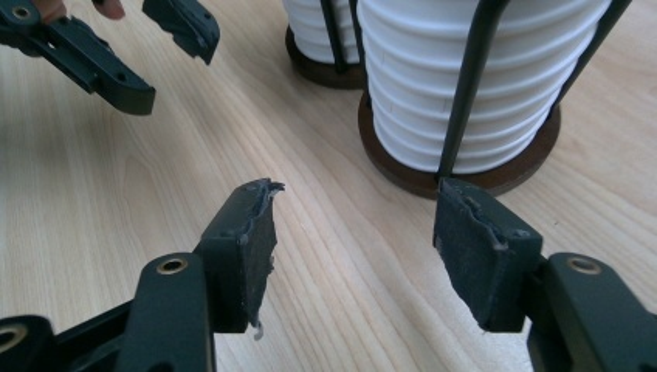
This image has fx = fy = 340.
Estimate the distance between the camera and the spot at (434, 259).
a) 8 cm b) 4 cm c) 17 cm d) 33 cm
Answer: c)
Estimate the distance between the camera and the spot at (515, 70).
a) 29 cm b) 18 cm c) 11 cm
Answer: c)
Estimate the distance between the camera and the spot at (516, 121).
a) 6 cm b) 14 cm
Answer: b)
Estimate the distance between the camera and the spot at (553, 282).
a) 6 cm b) 3 cm
Answer: a)
Estimate the distance between the camera and the spot at (256, 55).
a) 12 cm b) 27 cm
Answer: b)
Estimate the distance between the camera and the spot at (447, 225).
a) 20 cm b) 9 cm c) 5 cm d) 2 cm
Answer: b)
the depth at the spot at (75, 130)?
a) 28 cm b) 47 cm c) 80 cm
Answer: a)
Report the point-to-point distance between the spot at (256, 55) and the spot at (516, 121).
a) 29 cm b) 41 cm c) 21 cm d) 15 cm
Answer: c)
